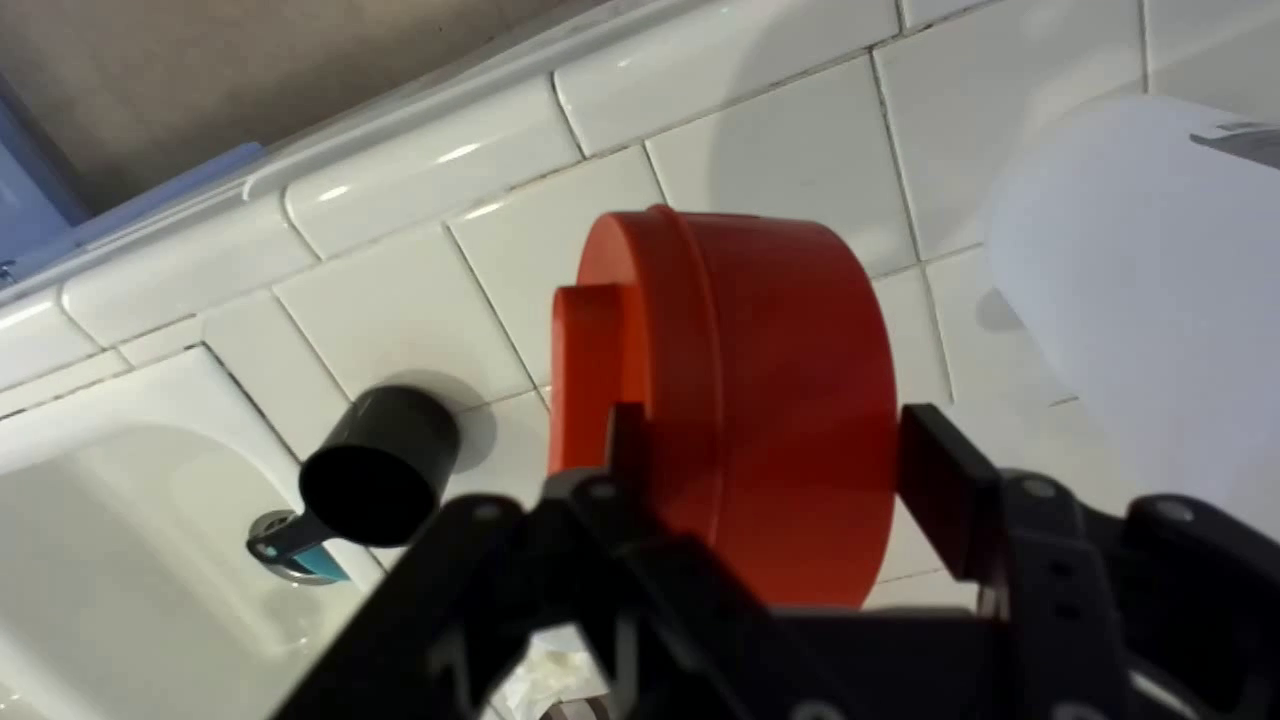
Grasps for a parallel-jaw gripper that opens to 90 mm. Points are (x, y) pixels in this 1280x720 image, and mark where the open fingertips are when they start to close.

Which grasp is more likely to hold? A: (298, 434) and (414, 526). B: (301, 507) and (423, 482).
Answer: A

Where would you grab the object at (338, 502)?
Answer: [[297, 454], [418, 528]]

